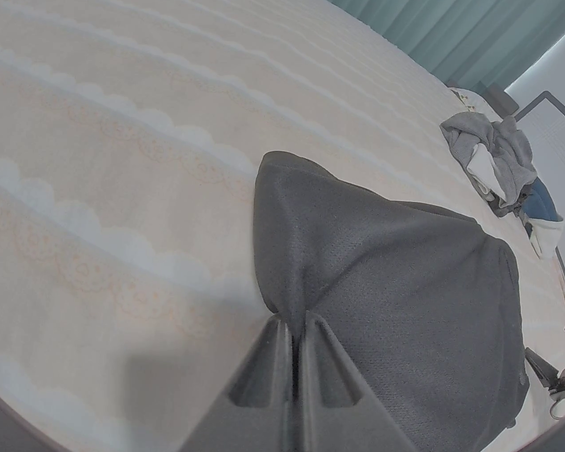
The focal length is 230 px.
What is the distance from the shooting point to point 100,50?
0.424 ft

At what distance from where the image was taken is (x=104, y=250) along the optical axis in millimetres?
90

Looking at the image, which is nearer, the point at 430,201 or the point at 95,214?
the point at 95,214

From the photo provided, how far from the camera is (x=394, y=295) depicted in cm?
13.3

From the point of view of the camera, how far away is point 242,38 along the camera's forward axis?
8.63 inches

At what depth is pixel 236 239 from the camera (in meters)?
0.12

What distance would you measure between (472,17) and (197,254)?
1.78 m

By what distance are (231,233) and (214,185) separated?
31 millimetres

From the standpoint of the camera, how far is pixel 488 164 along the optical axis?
31.7 cm

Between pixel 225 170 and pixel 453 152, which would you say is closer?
pixel 225 170

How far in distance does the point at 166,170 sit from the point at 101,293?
0.07 meters

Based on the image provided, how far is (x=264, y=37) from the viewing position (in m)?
0.24

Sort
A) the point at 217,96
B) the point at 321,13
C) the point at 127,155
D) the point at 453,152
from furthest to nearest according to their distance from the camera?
the point at 321,13 > the point at 453,152 > the point at 217,96 > the point at 127,155

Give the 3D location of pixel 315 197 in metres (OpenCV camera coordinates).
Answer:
(0.019, -0.016, 0.130)

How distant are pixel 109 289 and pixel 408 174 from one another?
27.3cm

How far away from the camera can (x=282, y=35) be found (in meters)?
0.27

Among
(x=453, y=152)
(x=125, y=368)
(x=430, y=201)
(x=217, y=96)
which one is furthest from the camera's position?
(x=453, y=152)

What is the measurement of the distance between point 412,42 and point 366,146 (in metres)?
1.48

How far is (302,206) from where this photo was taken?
0.12m

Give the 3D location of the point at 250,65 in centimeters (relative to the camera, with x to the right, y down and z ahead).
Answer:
(-3.3, -15.9, 19.7)

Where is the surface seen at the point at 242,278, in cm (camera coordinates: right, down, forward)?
(-2.0, 2.6, 11.3)

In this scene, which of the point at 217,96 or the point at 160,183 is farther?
the point at 217,96

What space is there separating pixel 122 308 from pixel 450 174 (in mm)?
406
